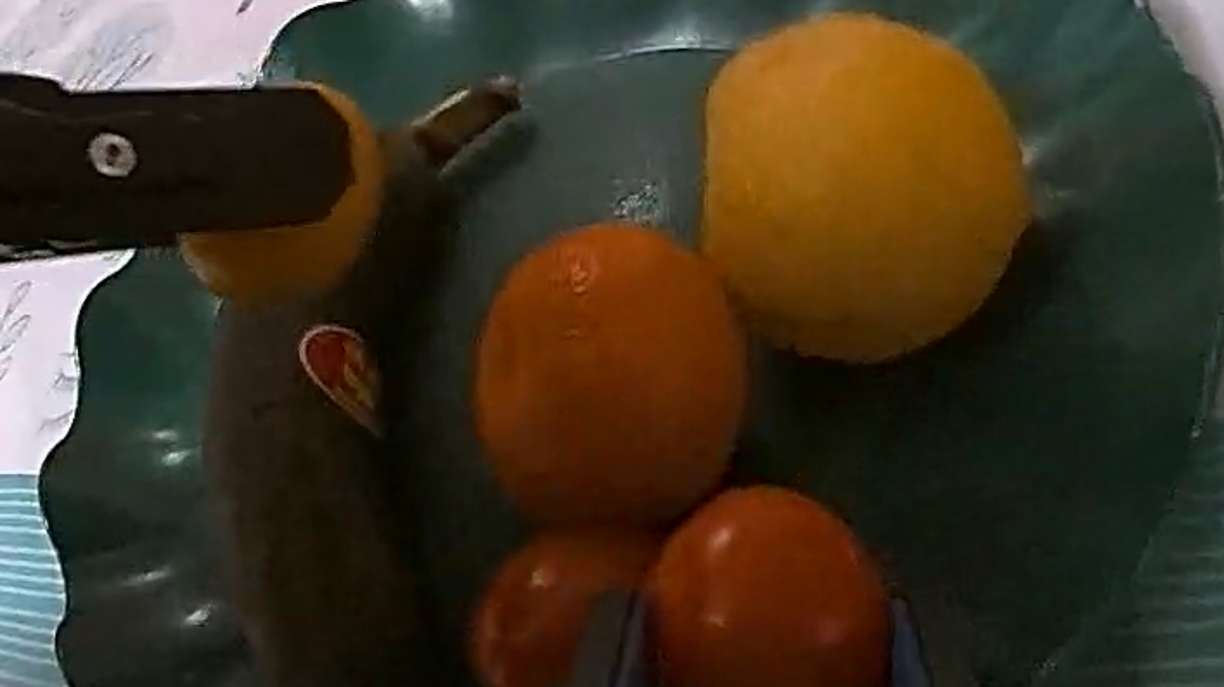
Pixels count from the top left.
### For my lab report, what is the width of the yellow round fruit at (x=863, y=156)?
4.7 centimeters

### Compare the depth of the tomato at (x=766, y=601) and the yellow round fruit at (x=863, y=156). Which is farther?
I'd go with the yellow round fruit.

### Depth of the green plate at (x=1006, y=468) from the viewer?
The camera is 15.3 centimeters from the green plate at (x=1006, y=468).

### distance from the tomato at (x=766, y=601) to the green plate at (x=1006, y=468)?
That's roughly 5.4 centimeters.

